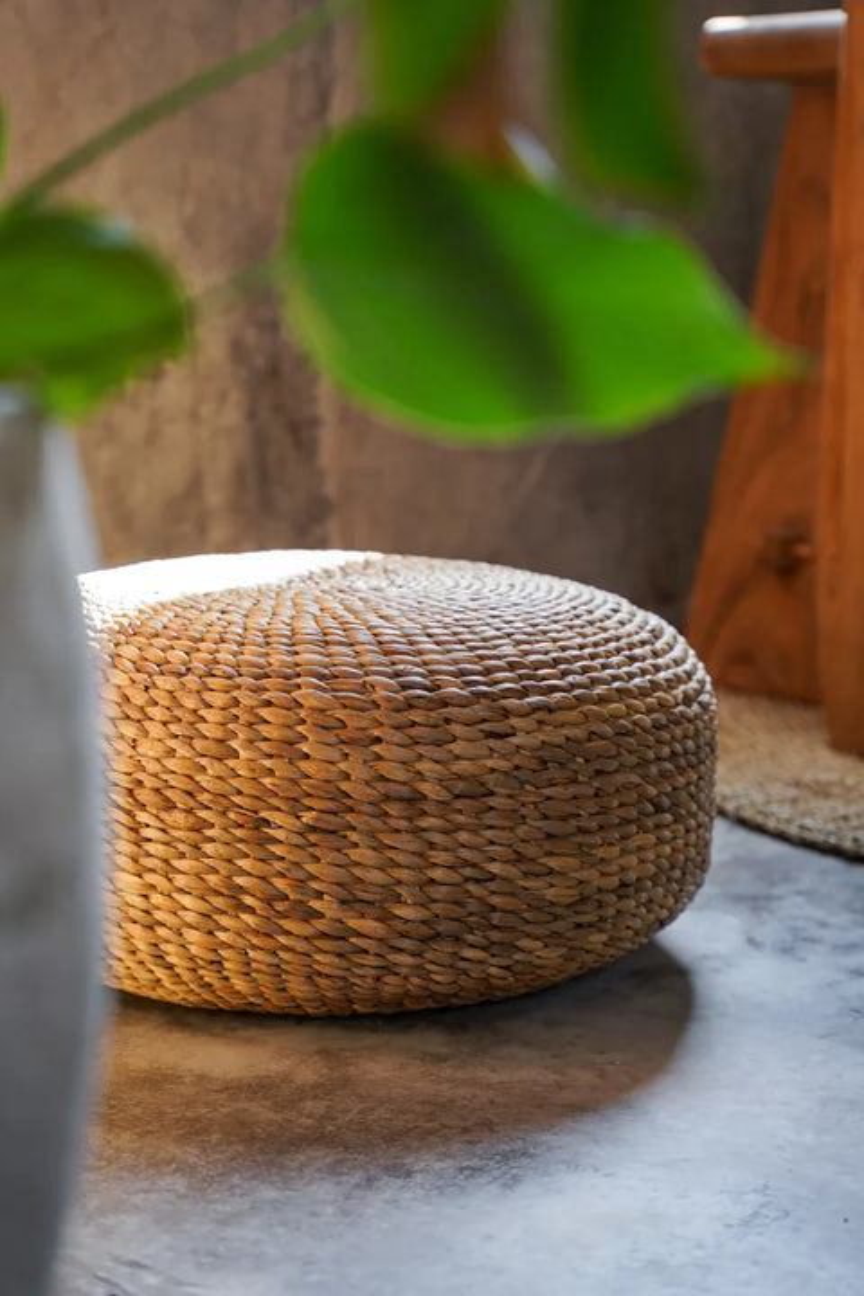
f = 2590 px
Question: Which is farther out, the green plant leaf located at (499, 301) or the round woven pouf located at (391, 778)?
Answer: The round woven pouf.

